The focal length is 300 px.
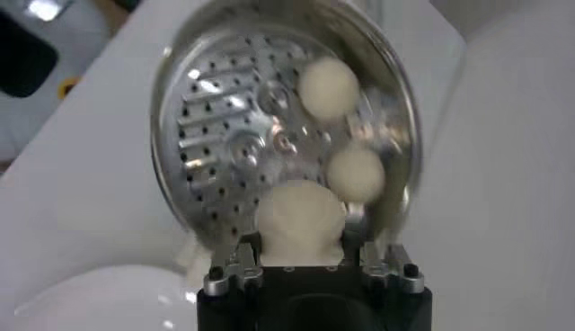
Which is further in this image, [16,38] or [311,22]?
[16,38]

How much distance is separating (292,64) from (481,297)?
0.482 metres

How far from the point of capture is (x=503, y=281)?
1.565ft

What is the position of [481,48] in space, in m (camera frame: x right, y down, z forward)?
(0.461, -0.295, 0.705)

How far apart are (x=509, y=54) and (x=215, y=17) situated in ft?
2.096

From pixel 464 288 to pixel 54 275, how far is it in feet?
2.036

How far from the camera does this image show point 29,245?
1.216 ft

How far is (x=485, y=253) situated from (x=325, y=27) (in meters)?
0.448

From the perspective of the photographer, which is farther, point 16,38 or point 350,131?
point 16,38

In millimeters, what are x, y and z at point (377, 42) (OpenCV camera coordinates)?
(102, -148, 342)

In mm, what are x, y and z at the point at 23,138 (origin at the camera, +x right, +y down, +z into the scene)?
(-710, -88, 782)

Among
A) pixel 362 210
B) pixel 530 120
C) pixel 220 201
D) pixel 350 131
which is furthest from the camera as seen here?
pixel 530 120

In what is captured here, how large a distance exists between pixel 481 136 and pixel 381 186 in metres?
0.353

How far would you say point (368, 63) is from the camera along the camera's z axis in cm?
37.0

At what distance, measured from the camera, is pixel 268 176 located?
34.8 cm

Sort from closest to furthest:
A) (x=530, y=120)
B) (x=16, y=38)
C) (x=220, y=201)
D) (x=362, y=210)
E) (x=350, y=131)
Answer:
(x=220, y=201) → (x=362, y=210) → (x=350, y=131) → (x=530, y=120) → (x=16, y=38)

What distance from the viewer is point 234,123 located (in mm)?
335

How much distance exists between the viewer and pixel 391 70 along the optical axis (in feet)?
1.160

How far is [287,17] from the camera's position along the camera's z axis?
0.348m

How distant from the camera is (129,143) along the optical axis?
426mm

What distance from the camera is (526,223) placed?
476 mm

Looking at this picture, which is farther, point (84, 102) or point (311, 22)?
point (84, 102)

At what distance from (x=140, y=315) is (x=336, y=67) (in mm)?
416
